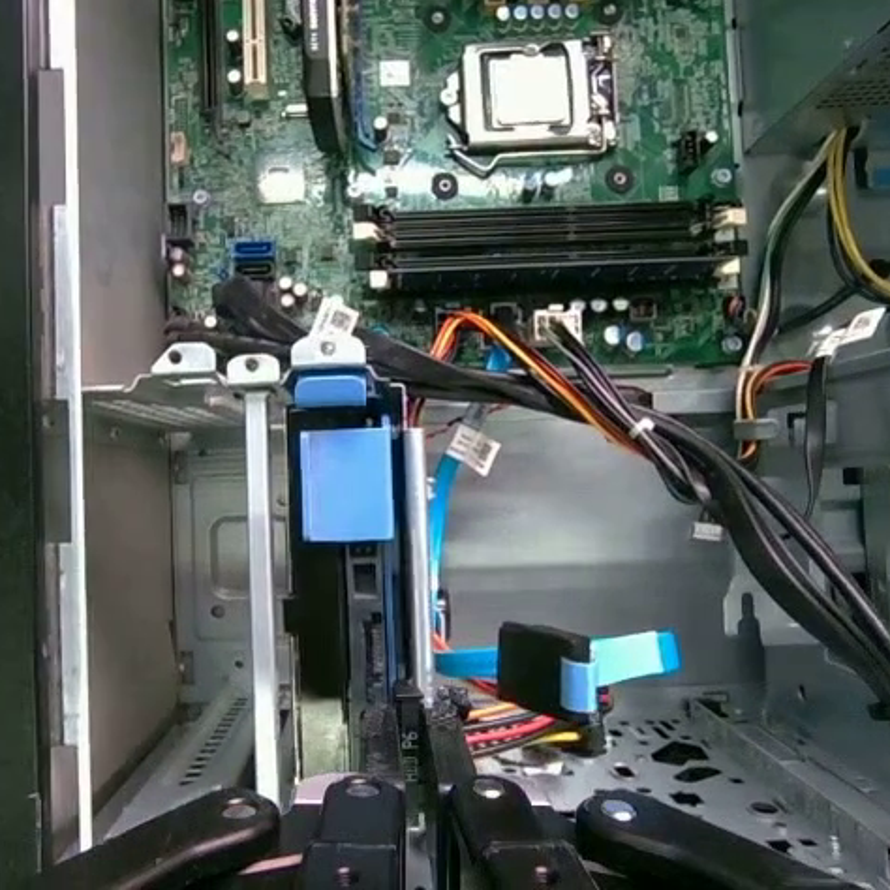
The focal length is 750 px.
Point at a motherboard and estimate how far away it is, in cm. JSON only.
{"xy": [410, 153], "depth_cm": 31.8}
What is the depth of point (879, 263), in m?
0.320
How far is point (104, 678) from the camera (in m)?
0.226
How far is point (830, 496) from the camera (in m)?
0.314
